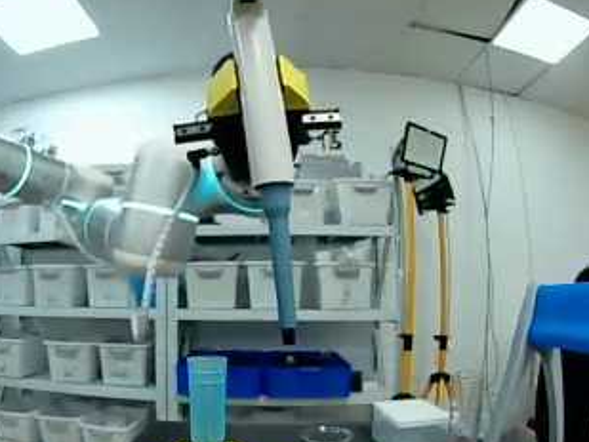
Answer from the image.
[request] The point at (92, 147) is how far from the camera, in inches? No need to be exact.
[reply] 100in
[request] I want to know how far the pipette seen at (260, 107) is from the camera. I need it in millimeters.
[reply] 219mm
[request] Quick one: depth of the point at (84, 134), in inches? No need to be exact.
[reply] 101in
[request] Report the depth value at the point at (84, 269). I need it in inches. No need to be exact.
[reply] 77in
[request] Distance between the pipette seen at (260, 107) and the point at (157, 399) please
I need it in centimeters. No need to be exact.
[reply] 192cm
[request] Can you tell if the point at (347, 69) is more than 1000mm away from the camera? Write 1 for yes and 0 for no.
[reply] 1
